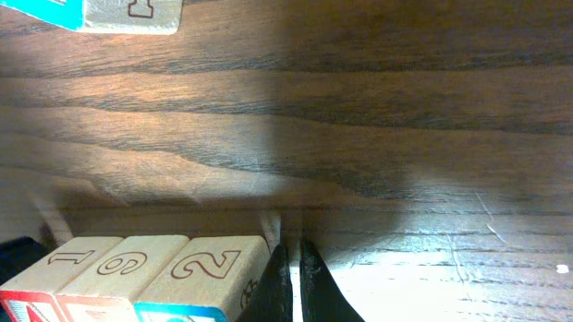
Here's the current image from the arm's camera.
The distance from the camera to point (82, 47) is 9 centimeters.
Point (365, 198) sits 8 centimeters from the camera.
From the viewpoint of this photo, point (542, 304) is 8 centimeters away.
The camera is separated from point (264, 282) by 7 centimeters.
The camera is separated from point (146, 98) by 9 centimeters.
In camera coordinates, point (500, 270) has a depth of 8 centimeters.
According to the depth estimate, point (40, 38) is 9 centimeters from the camera.
